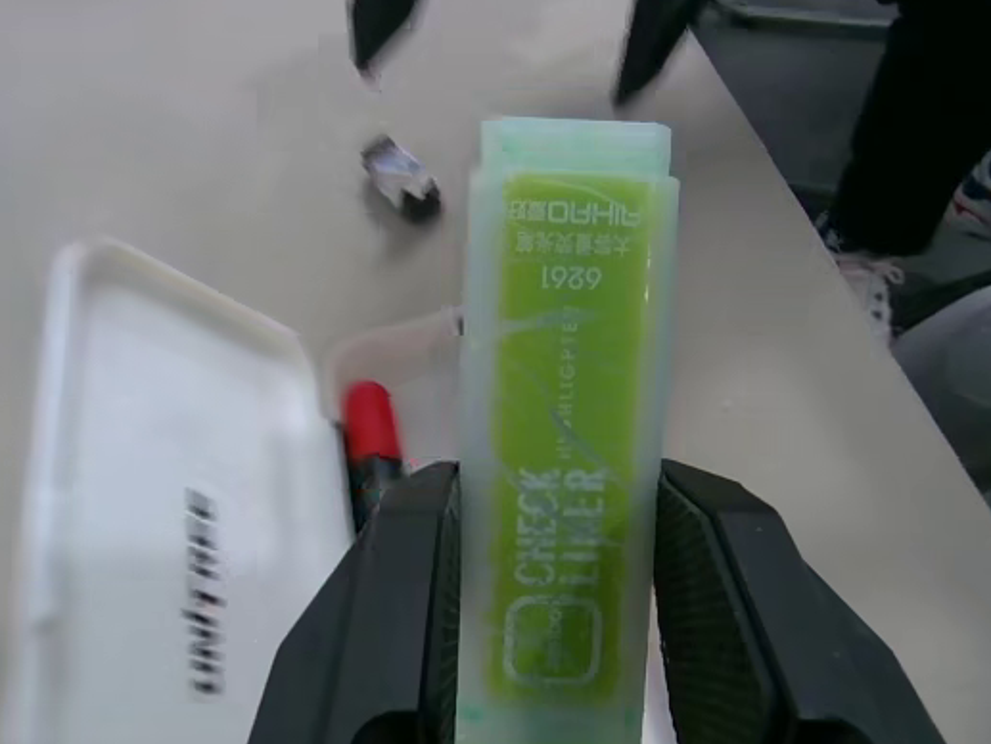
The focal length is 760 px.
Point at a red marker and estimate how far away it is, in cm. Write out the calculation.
Location: (372, 441)
Opposite edges: (346, 457), (400, 451)
Size in the image = √((400 − 346)² + (457 − 451)²) = 54 px
Actual size ≈ 1.8 cm
Distance = focal length × actual size ÷ size in the image = 760 × 1.8 ÷ 54 = 25.3 cm
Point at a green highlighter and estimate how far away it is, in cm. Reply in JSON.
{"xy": [572, 240], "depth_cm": 9.0}
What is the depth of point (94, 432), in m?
0.183
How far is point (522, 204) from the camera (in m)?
0.090
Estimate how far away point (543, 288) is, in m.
0.090
